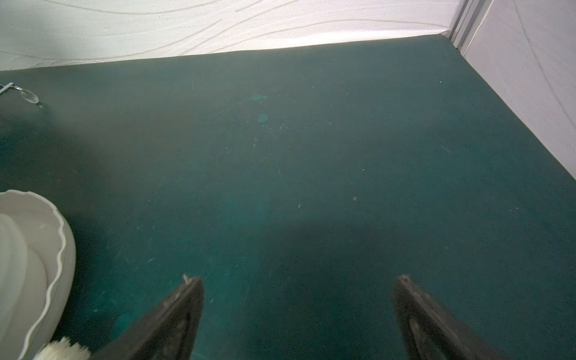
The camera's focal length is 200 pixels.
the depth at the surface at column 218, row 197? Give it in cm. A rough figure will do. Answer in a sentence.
The estimated depth of the surface at column 218, row 197 from the camera is 20 cm.
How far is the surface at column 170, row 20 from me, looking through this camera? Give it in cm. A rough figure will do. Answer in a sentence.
The surface at column 170, row 20 has a depth from the camera of 35 cm.
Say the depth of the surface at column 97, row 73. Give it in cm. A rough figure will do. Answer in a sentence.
The camera is separated from the surface at column 97, row 73 by 37 cm.
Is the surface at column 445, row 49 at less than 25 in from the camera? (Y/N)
Y
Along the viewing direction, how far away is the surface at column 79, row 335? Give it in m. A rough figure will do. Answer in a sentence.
Measured from the camera, the surface at column 79, row 335 is 0.14 m away.
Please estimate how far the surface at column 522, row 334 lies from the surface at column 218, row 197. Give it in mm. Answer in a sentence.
The estimated distance from the surface at column 218, row 197 to the surface at column 522, row 334 is 245 mm.
